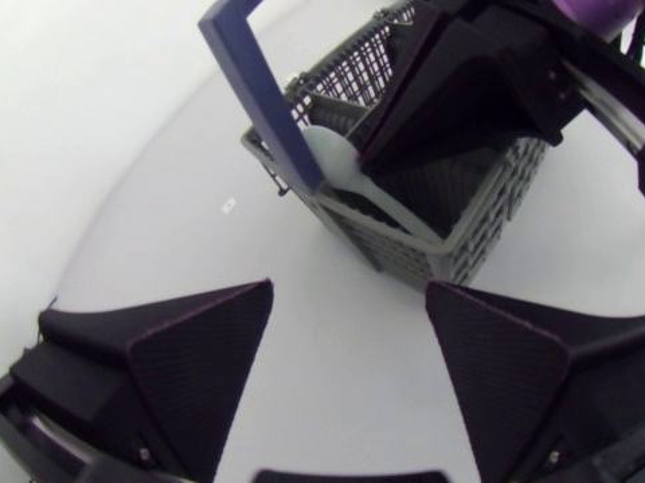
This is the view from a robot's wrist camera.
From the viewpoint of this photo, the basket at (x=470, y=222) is 118 mm away.
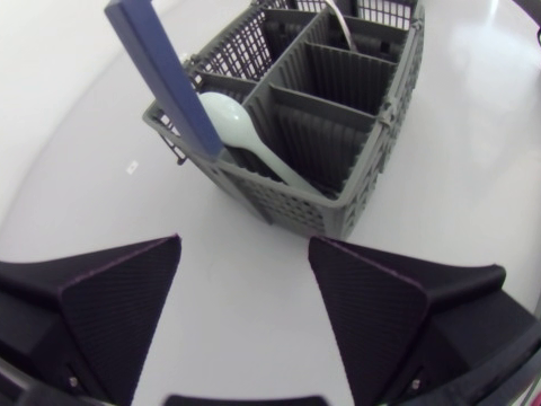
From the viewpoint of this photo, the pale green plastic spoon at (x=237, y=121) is 134 mm away.
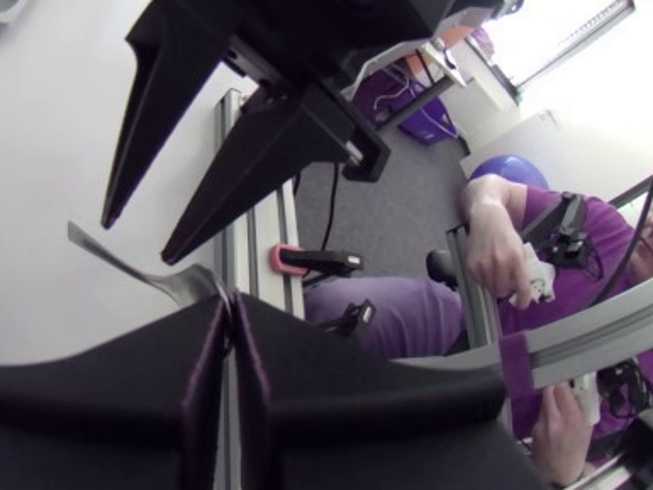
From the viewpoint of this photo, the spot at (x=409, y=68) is 1688 mm away.
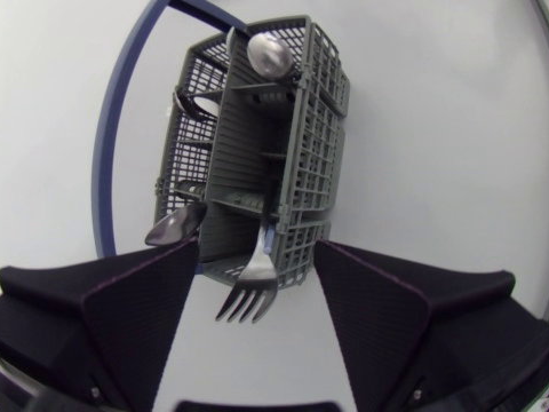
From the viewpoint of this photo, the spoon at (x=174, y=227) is 161 mm away.
